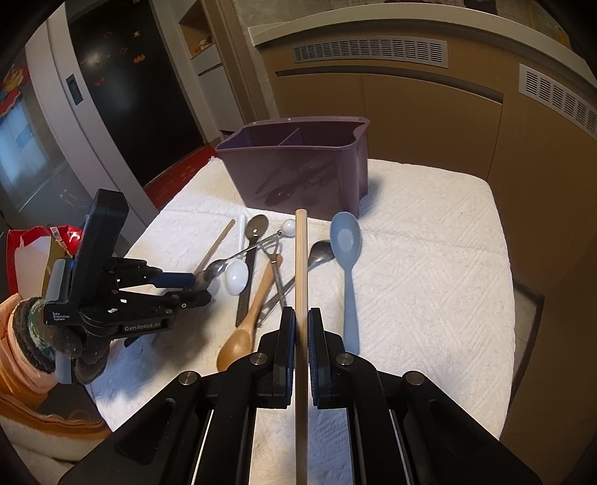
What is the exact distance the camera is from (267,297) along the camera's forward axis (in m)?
0.238

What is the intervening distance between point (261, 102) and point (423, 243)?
101.1 centimetres

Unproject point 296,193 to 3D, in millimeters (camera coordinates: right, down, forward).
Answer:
(-4, -73, 273)

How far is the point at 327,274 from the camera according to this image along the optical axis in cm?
24.0

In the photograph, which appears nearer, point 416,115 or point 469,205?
point 469,205

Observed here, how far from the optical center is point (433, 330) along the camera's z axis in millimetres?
175

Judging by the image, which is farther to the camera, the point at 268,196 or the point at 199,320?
the point at 268,196

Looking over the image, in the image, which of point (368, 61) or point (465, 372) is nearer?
point (465, 372)

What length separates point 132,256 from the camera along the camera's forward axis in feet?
1.144

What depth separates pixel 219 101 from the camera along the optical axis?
1.603m

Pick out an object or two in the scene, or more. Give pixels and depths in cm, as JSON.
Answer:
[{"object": "white textured cloth", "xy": [429, 261], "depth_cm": 21.9}, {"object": "pale wooden stick", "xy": [301, 298], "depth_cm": 12.3}, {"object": "purple caddy", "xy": [294, 164], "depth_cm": 23.7}]

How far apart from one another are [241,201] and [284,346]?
31.4 cm

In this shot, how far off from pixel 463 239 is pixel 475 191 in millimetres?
115

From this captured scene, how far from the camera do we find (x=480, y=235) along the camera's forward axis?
0.220 m

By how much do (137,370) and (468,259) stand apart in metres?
0.414

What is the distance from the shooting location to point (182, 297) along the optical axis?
0.208 metres

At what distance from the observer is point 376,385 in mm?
61

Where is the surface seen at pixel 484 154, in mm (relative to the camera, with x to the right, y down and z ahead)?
(506, -270, 433)
